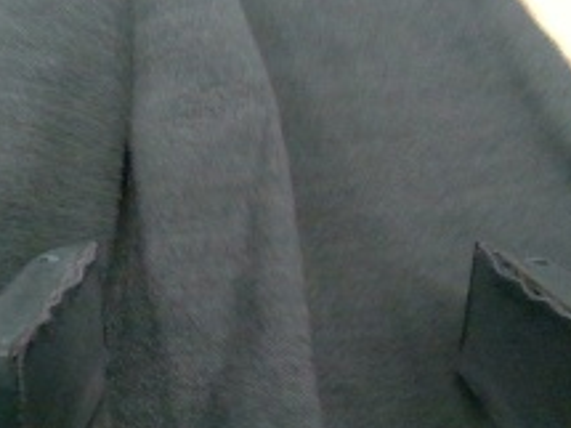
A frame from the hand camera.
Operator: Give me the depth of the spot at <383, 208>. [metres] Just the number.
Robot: 0.113
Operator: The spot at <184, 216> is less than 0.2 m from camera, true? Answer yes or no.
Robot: yes
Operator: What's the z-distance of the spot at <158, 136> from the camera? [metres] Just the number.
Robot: 0.111
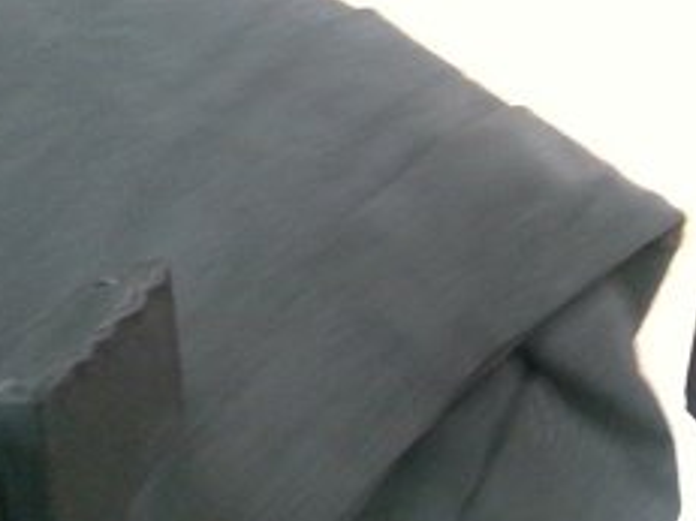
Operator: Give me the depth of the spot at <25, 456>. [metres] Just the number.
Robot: 0.064
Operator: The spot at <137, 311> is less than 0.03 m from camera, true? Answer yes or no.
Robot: no
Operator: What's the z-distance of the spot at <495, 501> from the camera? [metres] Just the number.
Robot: 0.162
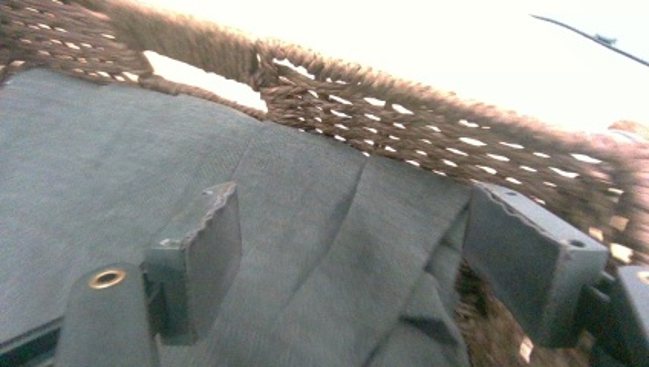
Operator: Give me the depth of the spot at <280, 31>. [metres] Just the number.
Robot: 0.314
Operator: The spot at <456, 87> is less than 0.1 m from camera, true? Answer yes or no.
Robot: no
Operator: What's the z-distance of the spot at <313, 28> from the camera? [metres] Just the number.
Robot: 0.315
